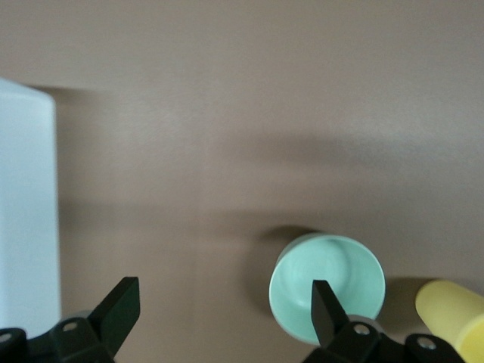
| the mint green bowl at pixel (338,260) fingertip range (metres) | 0.21 |
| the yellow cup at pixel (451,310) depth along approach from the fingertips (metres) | 0.13 |
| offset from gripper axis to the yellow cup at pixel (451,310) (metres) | 0.22 right, 0.08 down |
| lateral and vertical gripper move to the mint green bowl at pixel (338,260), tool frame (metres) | 0.12 right, 0.04 down |
